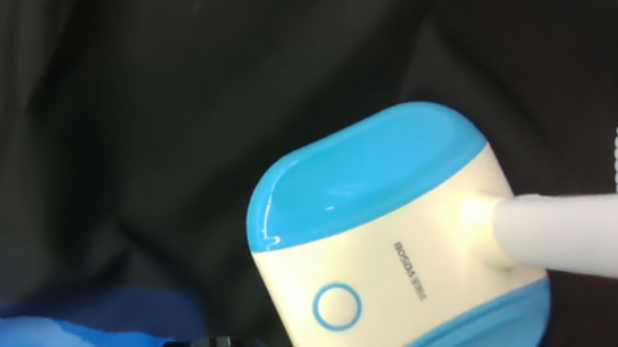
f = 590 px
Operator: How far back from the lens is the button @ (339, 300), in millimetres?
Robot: 328 mm
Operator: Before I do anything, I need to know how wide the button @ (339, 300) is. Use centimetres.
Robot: 2.5 cm
